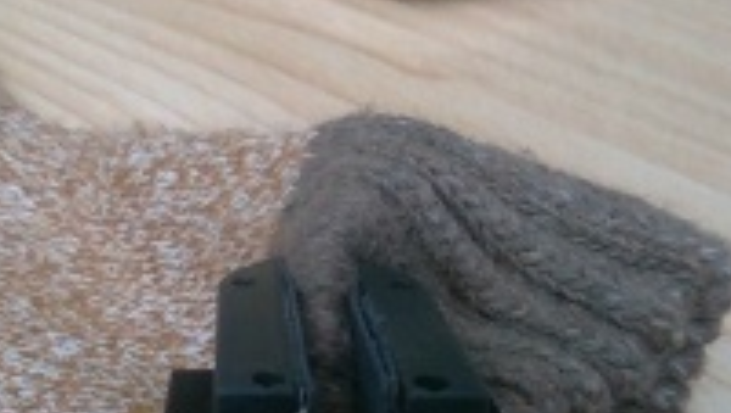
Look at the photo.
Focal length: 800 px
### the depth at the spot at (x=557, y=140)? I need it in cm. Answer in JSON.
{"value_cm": 17.6}

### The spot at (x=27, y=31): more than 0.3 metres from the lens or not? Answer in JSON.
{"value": false}

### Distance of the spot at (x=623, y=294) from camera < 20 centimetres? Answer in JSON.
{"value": true}

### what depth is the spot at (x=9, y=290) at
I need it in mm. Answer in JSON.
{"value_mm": 139}

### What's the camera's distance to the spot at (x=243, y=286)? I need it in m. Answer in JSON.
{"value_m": 0.098}

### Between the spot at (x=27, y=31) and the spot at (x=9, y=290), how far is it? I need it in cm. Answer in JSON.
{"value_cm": 8.7}

